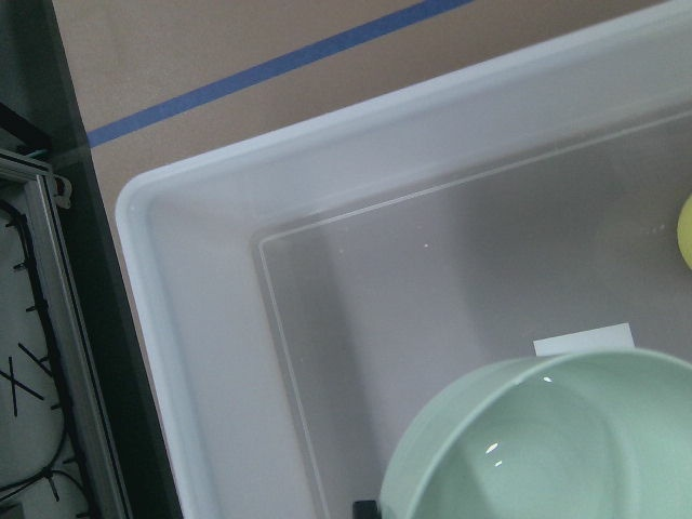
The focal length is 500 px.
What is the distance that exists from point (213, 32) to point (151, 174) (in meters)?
0.149

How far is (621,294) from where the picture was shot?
24.4cm

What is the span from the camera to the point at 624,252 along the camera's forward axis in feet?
0.804

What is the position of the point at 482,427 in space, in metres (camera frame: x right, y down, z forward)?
(0.056, 0.068, 0.208)

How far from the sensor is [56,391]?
1082mm

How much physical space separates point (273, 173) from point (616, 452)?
0.172 metres

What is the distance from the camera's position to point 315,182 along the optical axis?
24.4 centimetres

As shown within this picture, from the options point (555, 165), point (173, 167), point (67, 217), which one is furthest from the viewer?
point (67, 217)

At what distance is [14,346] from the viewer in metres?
1.107

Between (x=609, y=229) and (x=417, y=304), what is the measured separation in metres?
0.100

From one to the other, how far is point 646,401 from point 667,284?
0.084m

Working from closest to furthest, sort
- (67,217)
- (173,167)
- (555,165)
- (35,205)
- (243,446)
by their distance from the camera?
(173,167), (243,446), (555,165), (35,205), (67,217)

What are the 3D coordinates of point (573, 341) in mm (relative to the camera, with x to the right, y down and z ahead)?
(111, 39, 247)

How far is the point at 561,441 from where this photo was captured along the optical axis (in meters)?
0.202

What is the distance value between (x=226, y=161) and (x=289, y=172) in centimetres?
3.7

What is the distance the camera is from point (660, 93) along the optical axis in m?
0.246

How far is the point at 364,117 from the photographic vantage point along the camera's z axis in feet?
0.546

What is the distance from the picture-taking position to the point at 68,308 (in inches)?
43.15

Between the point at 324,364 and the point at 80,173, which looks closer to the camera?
the point at 324,364

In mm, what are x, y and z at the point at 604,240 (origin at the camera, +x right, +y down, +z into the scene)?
(127, -11, 247)

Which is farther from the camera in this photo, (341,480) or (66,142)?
(66,142)

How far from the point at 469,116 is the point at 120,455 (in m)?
1.179

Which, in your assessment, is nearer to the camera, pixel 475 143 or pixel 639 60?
pixel 639 60
